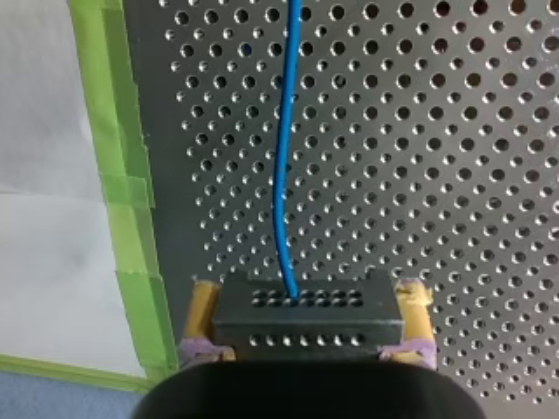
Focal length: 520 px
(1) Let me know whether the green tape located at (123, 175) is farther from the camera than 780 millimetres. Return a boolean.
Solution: false
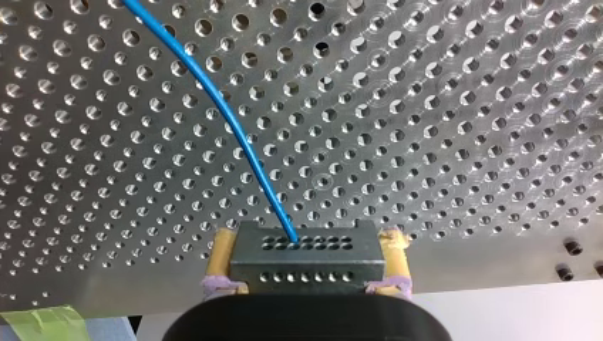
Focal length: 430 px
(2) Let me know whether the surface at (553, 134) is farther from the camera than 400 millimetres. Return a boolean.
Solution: false
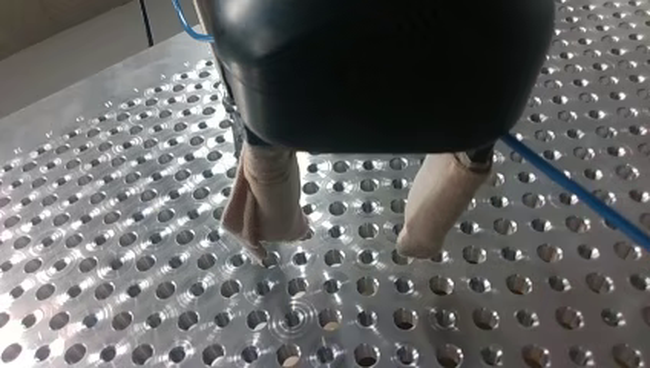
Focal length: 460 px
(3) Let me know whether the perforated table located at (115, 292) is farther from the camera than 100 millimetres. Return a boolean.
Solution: true
